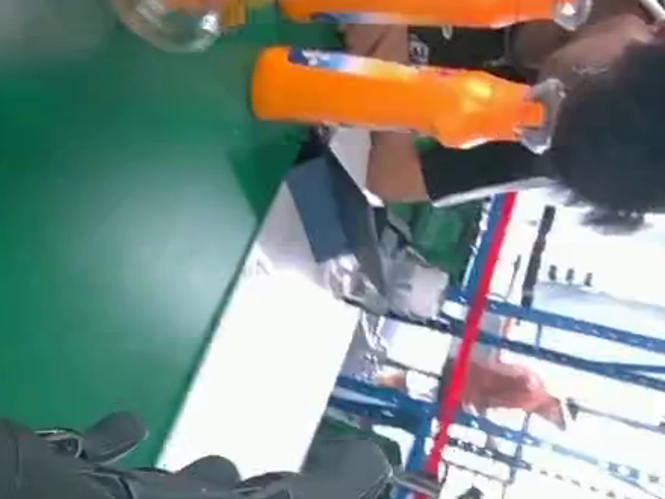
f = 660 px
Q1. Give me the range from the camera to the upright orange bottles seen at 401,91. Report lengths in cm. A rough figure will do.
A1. 66 centimetres

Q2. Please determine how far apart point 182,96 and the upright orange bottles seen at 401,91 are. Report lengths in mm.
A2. 217 millimetres

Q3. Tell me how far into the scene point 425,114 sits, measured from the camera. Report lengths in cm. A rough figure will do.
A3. 66 centimetres

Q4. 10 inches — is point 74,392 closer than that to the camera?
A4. No

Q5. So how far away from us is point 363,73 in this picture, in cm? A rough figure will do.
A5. 67 centimetres

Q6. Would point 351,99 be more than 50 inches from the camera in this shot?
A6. No

